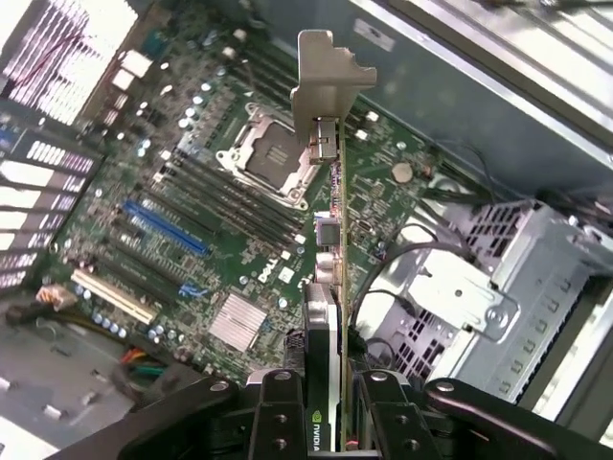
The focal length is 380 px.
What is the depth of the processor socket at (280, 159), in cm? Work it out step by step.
Real size ≈ 8.4 cm
Edge pixels: (238, 135), (313, 178)
Size in pixels = √((313 - 238)² + (178 - 135)²) = 86 px
Depth = focal length · real size / size in pixels = 380 · 8.4 / 86 = 37.1 cm
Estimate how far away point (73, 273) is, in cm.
36.7
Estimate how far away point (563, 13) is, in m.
0.392
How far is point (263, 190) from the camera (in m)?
0.369
